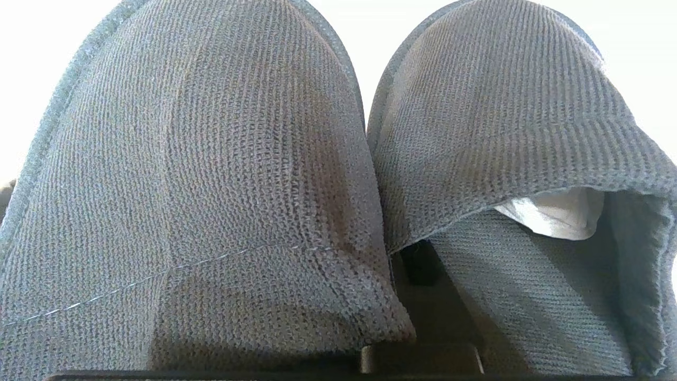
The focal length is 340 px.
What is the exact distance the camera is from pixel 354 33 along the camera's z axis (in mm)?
372

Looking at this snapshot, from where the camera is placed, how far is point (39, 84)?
407 mm

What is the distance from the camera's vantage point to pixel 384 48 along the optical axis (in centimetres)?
37.9

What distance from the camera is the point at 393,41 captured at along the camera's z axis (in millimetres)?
376
